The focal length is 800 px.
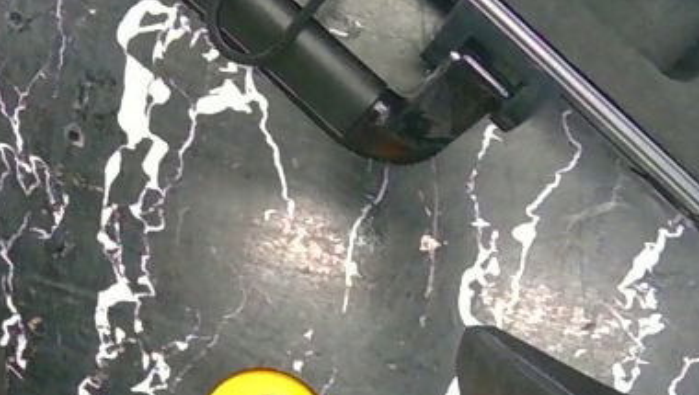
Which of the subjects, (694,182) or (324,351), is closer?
(694,182)

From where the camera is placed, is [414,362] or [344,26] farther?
[414,362]

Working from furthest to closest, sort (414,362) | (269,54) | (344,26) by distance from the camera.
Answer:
(414,362) → (344,26) → (269,54)

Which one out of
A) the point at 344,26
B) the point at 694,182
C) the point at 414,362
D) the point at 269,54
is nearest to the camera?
the point at 694,182

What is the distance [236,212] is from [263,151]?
24 millimetres

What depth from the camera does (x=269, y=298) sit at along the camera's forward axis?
0.290 meters

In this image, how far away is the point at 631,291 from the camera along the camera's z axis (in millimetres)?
284

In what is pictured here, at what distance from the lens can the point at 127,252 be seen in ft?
0.950

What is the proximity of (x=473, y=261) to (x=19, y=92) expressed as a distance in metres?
0.174

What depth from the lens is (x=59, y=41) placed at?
276 millimetres

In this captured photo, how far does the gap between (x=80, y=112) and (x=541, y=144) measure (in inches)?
6.33

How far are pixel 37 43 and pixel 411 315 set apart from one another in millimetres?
165

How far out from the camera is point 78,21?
0.274 m

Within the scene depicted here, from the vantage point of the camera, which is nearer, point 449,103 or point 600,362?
point 449,103

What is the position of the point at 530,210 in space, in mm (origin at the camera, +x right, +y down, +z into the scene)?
(60, 5, 280)

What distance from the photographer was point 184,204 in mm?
285

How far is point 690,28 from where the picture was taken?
0.237m

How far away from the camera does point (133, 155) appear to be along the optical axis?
0.927 ft

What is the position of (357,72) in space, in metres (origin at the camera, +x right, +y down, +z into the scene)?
(0.002, -0.038, 0.251)

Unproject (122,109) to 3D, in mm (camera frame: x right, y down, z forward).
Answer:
(-82, -32, 280)

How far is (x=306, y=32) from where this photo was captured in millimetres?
249

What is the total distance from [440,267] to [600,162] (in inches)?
2.46
